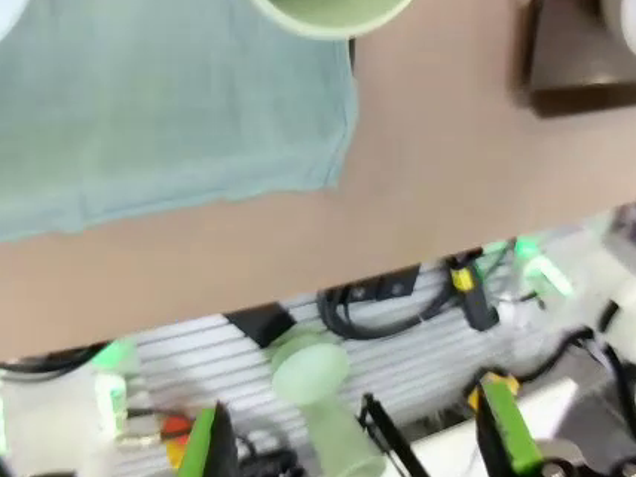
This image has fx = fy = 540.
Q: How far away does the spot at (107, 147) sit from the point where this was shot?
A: 333 millimeters.
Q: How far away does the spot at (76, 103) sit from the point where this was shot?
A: 308 millimeters.
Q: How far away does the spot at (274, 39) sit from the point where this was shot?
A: 341 millimeters.
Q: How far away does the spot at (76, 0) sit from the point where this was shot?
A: 274 millimeters.
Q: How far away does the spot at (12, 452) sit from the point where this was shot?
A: 460 millimeters.
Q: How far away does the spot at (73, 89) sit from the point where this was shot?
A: 304 millimeters.
